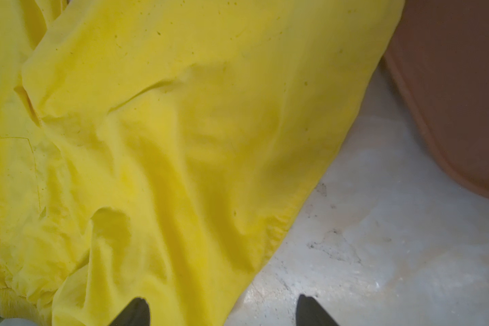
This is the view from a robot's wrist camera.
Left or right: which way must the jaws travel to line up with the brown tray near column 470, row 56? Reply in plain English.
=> To center on the brown tray near column 470, row 56, the arm must translate right.
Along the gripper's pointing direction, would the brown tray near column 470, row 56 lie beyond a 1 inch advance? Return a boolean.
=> true
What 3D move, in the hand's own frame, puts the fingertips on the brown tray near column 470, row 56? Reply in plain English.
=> The TCP reaches the brown tray near column 470, row 56 after a tool-frame translation of 10.6 cm right, 8.3 cm up and 4.7 cm forward.
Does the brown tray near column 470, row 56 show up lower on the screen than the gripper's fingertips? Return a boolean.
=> False.
